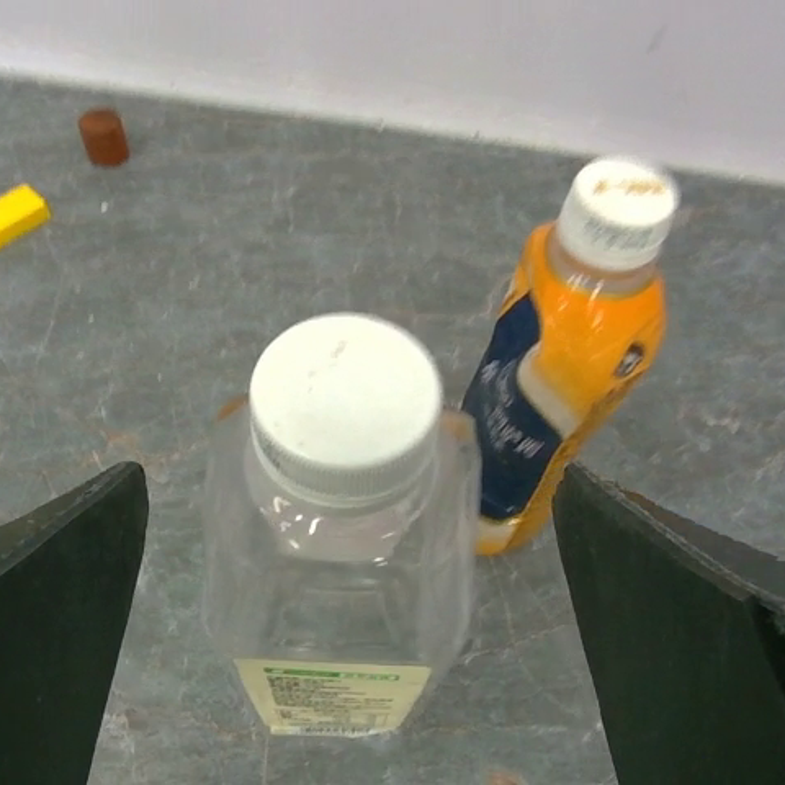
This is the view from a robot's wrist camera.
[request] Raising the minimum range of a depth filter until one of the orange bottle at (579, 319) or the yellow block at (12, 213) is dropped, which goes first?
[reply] The orange bottle
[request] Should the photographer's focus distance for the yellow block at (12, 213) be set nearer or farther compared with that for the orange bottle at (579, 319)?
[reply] Farther
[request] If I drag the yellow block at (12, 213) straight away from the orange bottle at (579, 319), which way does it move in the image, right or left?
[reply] Left
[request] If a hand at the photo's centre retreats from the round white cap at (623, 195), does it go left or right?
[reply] Left
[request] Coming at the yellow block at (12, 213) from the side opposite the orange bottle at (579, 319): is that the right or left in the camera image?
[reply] Left
